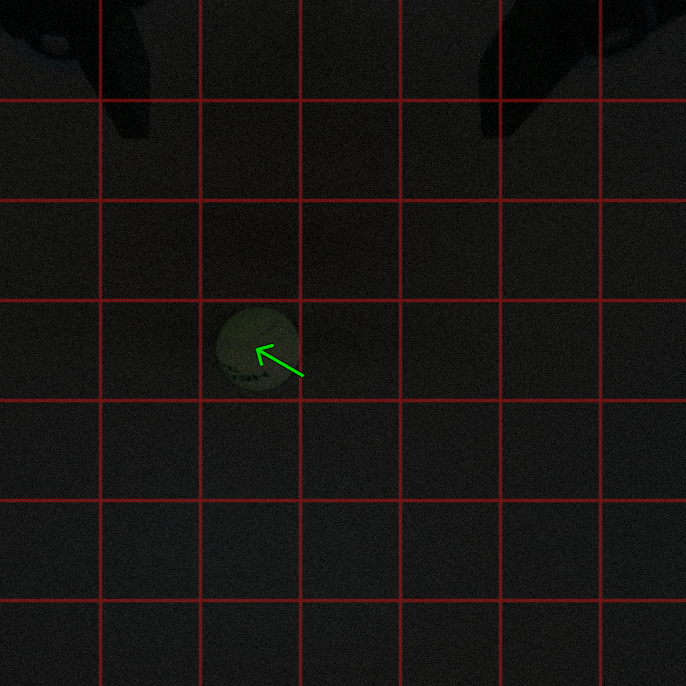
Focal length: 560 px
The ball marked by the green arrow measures 65 mm across.
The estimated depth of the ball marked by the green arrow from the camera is 418 mm.
